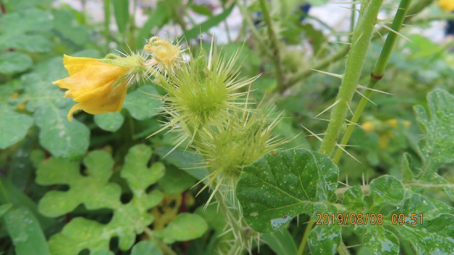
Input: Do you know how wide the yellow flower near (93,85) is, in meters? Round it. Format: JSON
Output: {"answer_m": 0.02}
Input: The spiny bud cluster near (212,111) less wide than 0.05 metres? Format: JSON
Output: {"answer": true}
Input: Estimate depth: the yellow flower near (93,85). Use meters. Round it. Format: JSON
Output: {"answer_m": 0.11}
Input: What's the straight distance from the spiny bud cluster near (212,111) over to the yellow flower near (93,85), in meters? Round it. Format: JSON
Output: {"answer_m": 0.03}
